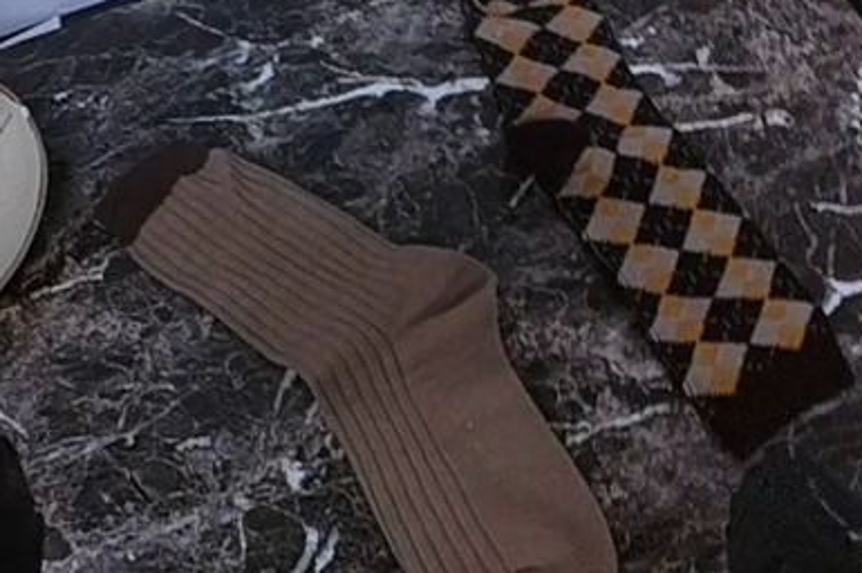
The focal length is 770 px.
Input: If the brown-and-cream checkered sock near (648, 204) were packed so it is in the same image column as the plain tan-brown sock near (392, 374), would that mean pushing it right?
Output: no
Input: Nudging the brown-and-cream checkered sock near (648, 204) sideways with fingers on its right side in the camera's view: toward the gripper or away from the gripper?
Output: toward the gripper
